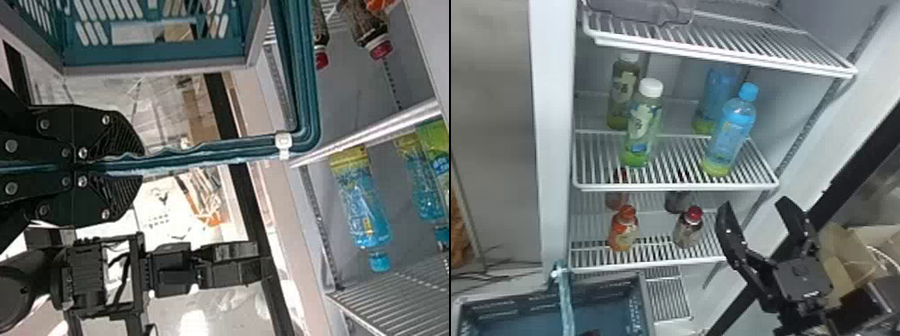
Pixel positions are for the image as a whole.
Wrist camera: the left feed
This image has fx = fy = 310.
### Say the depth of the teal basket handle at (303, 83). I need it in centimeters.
19 cm.

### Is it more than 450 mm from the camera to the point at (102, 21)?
No.

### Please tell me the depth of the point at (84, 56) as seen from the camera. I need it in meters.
0.36 m.

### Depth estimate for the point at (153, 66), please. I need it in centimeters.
36 cm.

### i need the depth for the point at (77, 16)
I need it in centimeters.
35 cm.

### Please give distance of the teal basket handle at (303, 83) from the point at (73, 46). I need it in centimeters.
30 cm.

